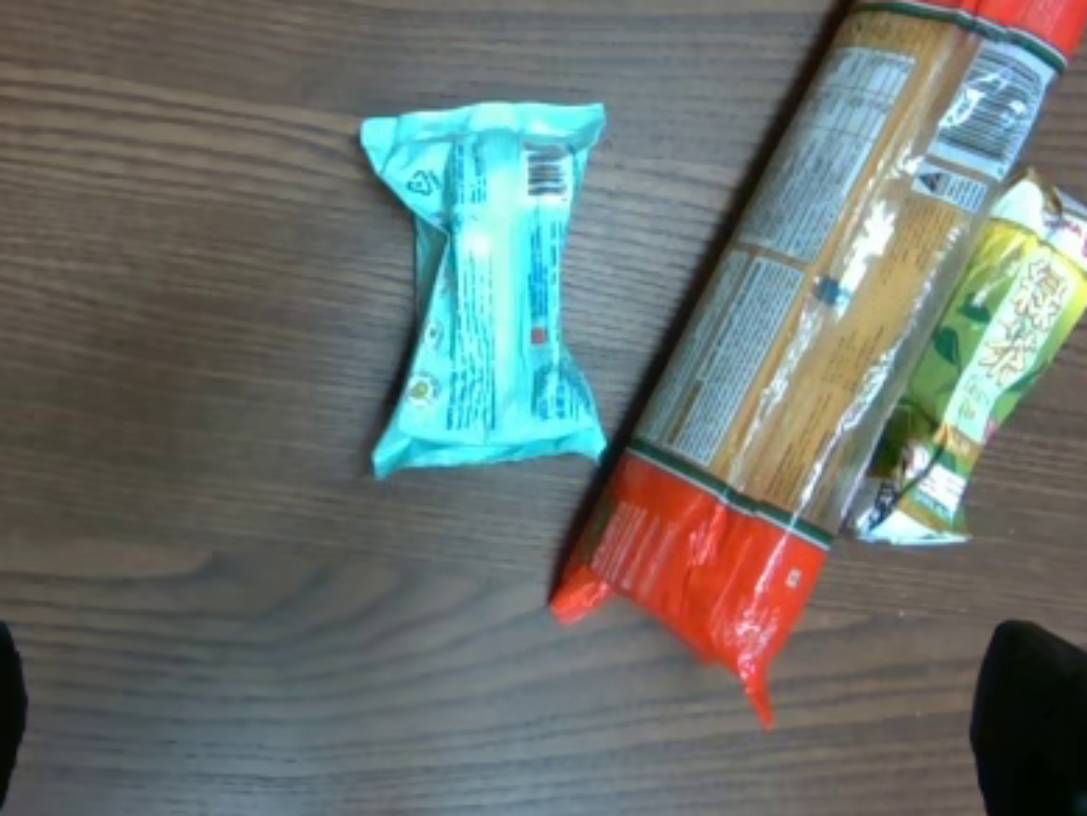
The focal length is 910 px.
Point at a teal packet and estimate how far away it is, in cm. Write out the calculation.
Position in the image: (487, 286)
Edge pixels: (480, 104), (496, 461)
Apparent size = sqrt((496 - 480)**2 + (461 - 104)**2) = 357 px
Real size ~ 12.4 cm
Depth = focal length * real size / apparent size = 910 * 12.4 / 357 = 31.6 cm
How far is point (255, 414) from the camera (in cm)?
32.6
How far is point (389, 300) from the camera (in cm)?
33.2
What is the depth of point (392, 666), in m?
0.334
